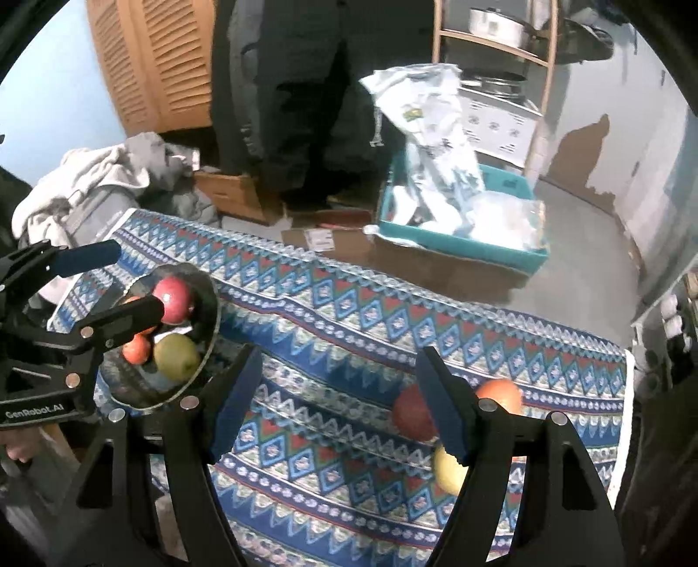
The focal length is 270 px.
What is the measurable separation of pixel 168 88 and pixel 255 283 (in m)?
0.784

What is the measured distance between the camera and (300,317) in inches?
13.11

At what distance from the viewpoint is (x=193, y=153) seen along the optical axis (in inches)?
33.99

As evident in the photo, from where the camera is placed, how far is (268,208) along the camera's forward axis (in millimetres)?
924

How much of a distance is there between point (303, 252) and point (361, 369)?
0.193 meters

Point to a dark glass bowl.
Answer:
(210,305)

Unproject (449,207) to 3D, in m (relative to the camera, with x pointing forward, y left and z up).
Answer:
(0.493, -0.223, 0.149)

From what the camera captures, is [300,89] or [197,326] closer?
[197,326]

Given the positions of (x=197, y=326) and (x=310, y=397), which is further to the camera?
(x=197, y=326)

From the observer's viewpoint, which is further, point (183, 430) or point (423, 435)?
point (423, 435)

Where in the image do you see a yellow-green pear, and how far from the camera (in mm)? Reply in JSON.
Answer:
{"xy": [177, 356], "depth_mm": 282}

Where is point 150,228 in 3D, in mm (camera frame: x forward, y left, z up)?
(479, 410, 118)

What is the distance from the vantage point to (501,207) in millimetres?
437

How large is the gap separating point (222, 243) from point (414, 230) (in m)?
0.338

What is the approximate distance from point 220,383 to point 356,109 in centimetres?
57.4

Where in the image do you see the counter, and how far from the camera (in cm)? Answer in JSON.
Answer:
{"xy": [349, 332], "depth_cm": 33.5}

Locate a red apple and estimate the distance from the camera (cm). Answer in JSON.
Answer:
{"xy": [172, 299], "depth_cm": 32.8}

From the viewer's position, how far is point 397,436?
0.876 feet

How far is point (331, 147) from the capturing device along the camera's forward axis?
58.7 centimetres

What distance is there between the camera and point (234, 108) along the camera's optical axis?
0.504 m

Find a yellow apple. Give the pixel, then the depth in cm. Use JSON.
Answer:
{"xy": [447, 471], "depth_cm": 20.1}

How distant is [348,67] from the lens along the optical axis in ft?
1.313
